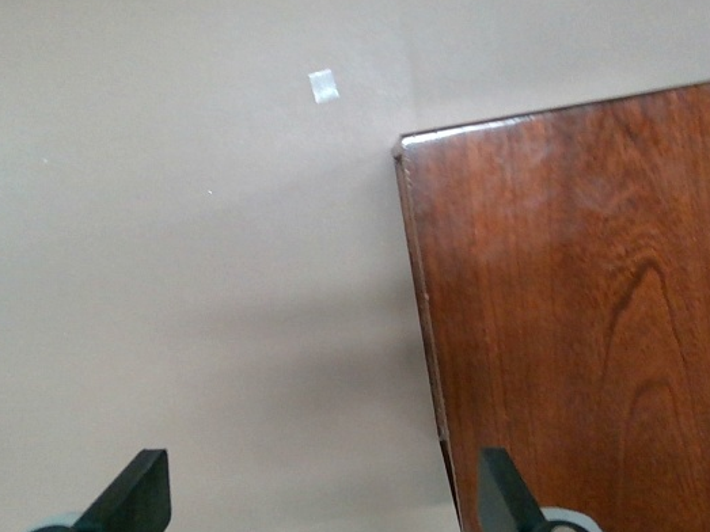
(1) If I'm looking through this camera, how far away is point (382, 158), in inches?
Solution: Close to 22.0 in.
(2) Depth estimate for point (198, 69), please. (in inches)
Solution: Roughly 21.6 in.
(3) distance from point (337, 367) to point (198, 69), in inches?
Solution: I'd say 14.0 in.
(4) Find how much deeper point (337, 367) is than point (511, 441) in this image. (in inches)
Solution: Something like 8.3 in.
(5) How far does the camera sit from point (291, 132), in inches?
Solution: Its depth is about 22.0 in.
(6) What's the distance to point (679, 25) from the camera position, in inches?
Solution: Around 20.7 in.
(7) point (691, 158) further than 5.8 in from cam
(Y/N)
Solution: Y
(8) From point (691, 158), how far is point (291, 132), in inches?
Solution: Around 14.5 in.
